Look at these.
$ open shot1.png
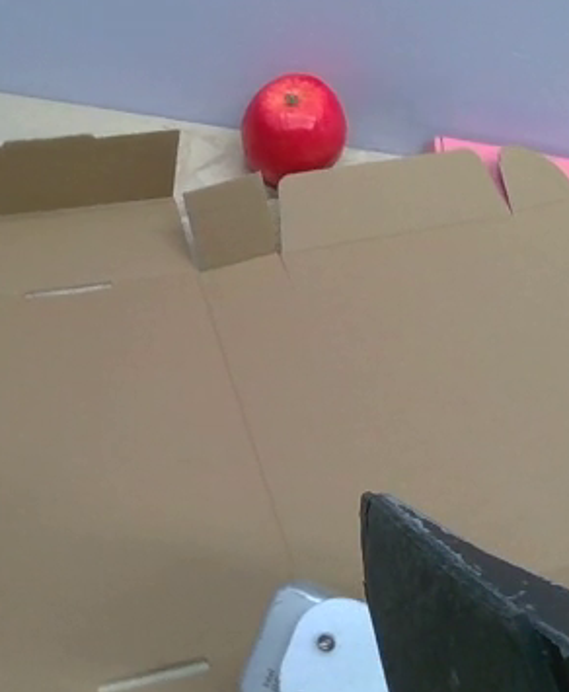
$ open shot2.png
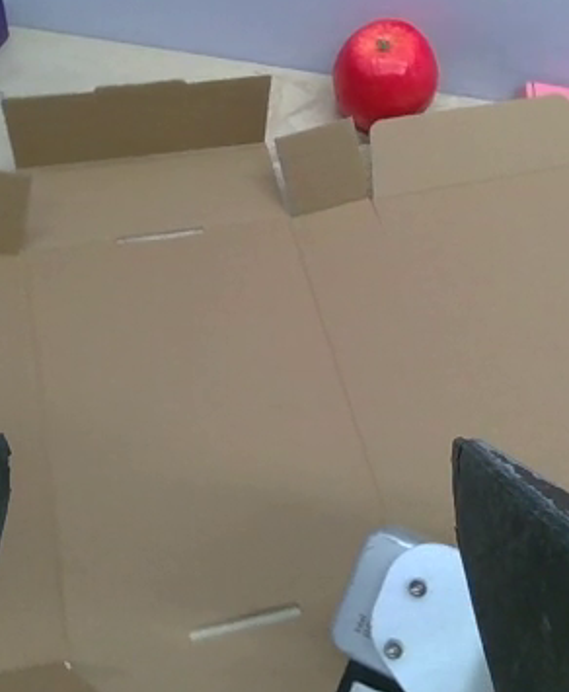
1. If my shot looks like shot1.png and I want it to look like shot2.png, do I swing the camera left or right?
left
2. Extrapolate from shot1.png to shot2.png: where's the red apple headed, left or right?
right
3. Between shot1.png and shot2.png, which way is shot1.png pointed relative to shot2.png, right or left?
right
